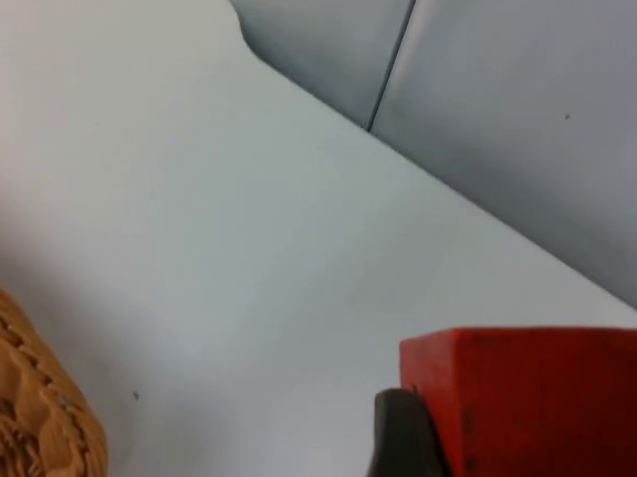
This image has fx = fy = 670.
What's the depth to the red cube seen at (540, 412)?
Estimated at 92 millimetres.
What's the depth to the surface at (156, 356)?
Estimated at 378 millimetres.
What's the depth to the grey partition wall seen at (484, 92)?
Estimated at 416 millimetres.
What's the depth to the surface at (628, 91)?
Estimated at 355 millimetres.
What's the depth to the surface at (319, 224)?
Estimated at 429 millimetres.
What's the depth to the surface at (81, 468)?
Estimated at 283 millimetres.
